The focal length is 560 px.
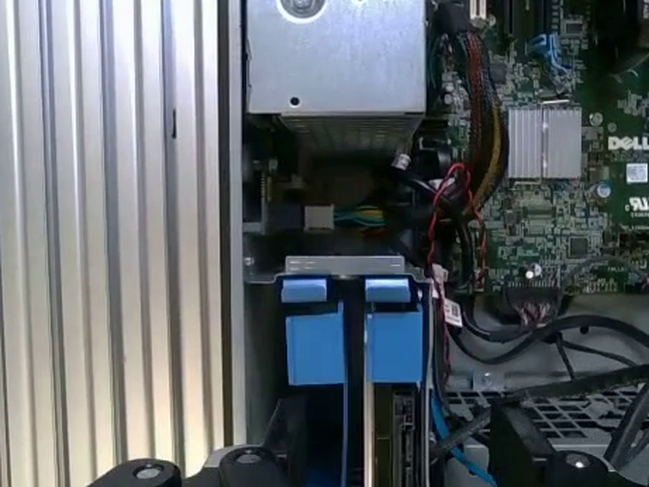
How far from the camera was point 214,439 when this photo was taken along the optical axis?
1.238ft

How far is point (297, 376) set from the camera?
20.7 cm

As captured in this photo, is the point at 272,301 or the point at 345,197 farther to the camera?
the point at 345,197

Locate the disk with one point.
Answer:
(397, 467)

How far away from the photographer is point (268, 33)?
194 mm

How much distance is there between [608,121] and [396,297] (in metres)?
0.21

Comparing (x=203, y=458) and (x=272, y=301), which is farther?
(x=203, y=458)

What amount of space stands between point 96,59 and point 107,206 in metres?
0.10

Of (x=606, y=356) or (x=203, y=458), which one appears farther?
(x=203, y=458)

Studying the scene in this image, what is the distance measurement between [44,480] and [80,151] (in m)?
0.22

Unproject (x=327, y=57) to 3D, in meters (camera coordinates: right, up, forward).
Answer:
(0.001, 0.065, 0.194)

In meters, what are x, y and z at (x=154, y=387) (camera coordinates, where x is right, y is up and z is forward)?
(-0.114, -0.097, 0.378)

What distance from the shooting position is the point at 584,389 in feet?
1.02

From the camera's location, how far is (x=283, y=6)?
193mm

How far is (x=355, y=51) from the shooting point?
193mm

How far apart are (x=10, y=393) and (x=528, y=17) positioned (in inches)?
16.08

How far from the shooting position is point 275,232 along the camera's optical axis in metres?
0.22

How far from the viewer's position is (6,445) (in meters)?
0.38
